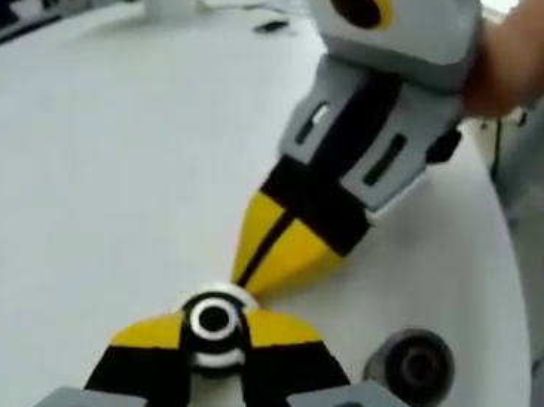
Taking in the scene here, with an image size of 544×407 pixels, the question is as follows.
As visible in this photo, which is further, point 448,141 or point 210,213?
point 210,213

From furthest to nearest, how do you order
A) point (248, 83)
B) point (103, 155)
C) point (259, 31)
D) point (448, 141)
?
point (259, 31)
point (248, 83)
point (103, 155)
point (448, 141)

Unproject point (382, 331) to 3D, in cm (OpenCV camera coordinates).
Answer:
(5.9, 6.5, 14.5)

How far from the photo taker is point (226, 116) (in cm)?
28.9

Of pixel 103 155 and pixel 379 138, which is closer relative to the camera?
pixel 379 138

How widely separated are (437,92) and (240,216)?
0.437ft

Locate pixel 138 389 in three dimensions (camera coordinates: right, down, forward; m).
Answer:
(-0.029, 0.046, 0.062)

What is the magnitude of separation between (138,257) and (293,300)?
0.289 ft

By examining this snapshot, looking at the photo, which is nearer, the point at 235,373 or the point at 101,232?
the point at 235,373

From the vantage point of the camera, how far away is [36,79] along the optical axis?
37.4 cm

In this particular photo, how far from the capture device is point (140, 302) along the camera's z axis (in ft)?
0.47

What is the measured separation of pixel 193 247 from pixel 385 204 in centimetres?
10.7

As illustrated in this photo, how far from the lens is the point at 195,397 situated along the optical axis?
0.12 metres

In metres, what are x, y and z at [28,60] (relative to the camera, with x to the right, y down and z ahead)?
(-0.501, -0.297, 0.466)

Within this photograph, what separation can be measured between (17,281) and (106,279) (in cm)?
5.9

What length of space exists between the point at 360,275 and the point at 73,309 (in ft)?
0.51

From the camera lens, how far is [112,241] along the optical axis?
0.17 m

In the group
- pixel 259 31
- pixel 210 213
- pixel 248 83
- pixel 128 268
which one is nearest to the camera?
pixel 128 268

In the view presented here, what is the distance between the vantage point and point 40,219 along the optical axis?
174 mm

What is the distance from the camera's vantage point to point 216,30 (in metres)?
0.57

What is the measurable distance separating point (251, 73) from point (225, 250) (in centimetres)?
28.1

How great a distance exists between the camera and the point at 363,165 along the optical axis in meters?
0.13

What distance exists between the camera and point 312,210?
5.44 inches
